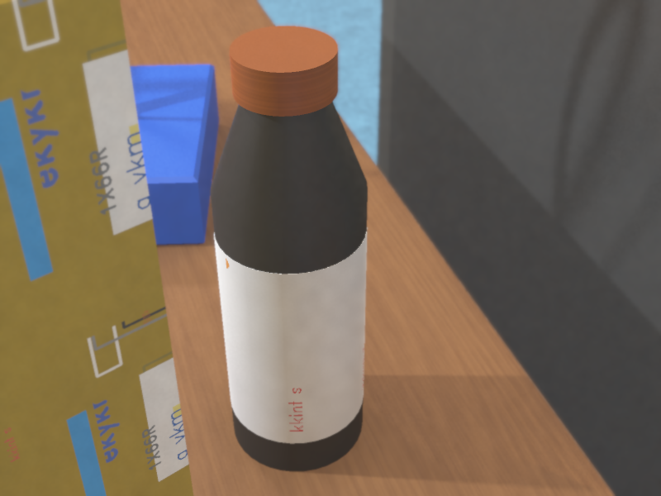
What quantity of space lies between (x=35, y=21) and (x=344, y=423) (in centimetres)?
21.3

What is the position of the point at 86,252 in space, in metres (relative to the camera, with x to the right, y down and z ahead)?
(-0.043, 0.001, 0.163)

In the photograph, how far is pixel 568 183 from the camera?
1.876ft

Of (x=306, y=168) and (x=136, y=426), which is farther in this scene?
(x=306, y=168)

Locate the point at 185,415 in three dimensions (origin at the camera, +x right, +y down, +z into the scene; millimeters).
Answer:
(-54, 63, 348)

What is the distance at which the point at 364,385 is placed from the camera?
36.0 centimetres

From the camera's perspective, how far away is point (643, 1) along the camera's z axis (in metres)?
0.47

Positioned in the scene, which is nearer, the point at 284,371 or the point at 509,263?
the point at 284,371

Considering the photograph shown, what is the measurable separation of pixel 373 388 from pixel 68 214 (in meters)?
0.22

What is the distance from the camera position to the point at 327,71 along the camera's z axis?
25.0cm

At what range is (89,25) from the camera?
0.14 meters

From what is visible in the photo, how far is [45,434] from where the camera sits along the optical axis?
17.8 centimetres

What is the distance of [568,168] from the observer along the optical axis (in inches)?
22.33

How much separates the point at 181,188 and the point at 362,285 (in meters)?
0.14

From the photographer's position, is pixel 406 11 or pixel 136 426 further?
pixel 406 11

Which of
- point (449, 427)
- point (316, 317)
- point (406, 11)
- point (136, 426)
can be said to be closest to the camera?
point (136, 426)

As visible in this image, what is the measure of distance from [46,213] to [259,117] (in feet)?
0.36

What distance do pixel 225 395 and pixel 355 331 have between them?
0.256ft

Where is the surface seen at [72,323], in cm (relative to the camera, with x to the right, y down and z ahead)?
(-4.7, 1.4, 16.9)

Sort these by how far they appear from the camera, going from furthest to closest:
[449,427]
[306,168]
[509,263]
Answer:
1. [509,263]
2. [449,427]
3. [306,168]

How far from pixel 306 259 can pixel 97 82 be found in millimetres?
129

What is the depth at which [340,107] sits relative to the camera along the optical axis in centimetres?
220.7

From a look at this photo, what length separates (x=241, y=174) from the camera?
0.26 m
